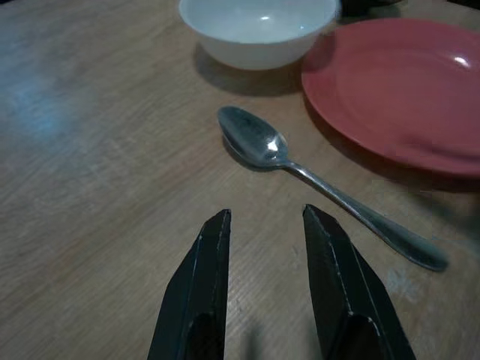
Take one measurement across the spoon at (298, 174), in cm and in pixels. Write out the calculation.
Physical span ≈ 18.5 cm
Edges: (217, 114), (426, 269)
Apparent span = √((426 − 217)² + (269 − 114)²) = 260 px
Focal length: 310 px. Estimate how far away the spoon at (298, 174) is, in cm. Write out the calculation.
Depth = focal length × physical span ÷ apparent span = 310 × 18.5 ÷ 260 = 22.1 cm
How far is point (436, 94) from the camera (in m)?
0.286
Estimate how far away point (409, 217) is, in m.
0.214
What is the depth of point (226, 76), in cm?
31.9
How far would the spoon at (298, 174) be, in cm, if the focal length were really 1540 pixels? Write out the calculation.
Depth = focal length × physical span ÷ apparent span = 1540 × 18.5 ÷ 260 = 109.6 cm
